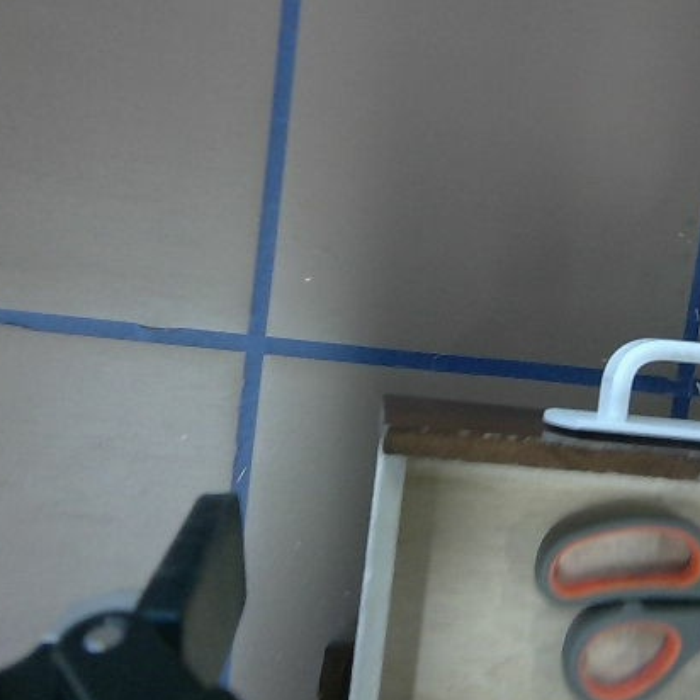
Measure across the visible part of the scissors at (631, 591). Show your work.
Actual size: about 7.4 cm
Edges: (608, 511), (659, 687)
Apparent size = sqrt((659 - 608)^2 + (687 - 511)^2) = 183 px
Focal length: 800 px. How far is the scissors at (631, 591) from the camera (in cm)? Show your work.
Distance = focal length * actual size / apparent size = 800 * 7.4 / 183 = 32.3 cm
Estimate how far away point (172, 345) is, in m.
0.431
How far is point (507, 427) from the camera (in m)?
0.269
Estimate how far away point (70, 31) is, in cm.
41.1
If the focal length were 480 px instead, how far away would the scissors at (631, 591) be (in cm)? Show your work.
Distance = focal length * actual size / apparent size = 480 * 7.4 / 183 = 19.4 cm
